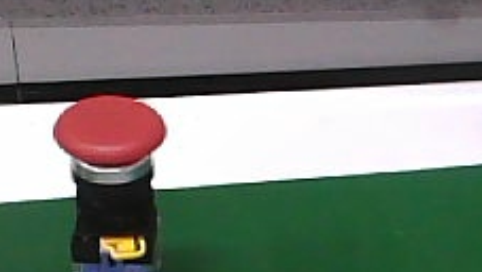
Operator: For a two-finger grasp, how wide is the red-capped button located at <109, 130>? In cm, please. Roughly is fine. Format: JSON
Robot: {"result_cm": 4}
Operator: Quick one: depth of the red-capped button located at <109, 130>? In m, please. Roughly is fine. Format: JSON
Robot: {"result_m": 0.35}
